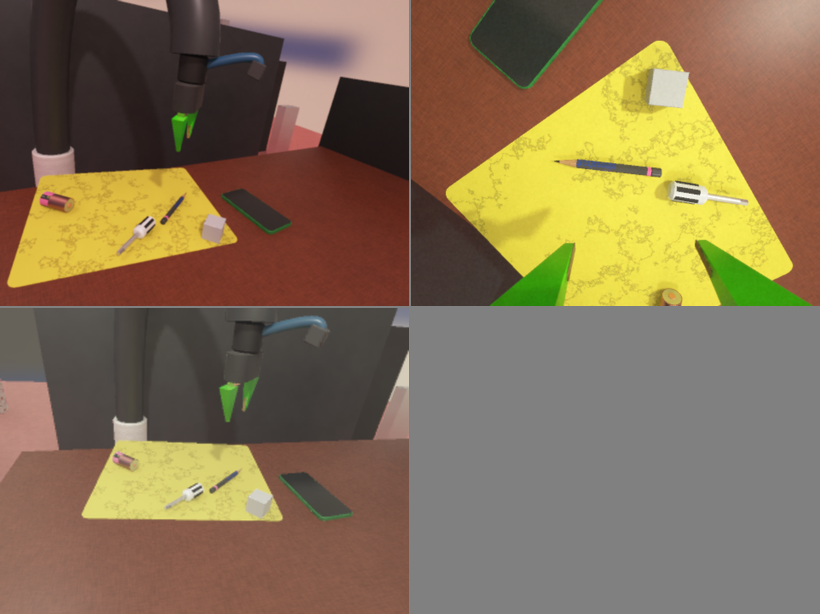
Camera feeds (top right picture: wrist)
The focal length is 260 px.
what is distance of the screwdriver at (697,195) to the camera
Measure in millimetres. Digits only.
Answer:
269
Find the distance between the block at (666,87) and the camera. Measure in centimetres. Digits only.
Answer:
22.5
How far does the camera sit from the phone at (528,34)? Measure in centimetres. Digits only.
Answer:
23.3
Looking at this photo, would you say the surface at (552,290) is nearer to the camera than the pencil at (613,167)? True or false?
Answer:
True.
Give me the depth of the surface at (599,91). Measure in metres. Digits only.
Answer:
0.256
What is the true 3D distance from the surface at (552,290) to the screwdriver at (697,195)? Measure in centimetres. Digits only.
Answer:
19.9
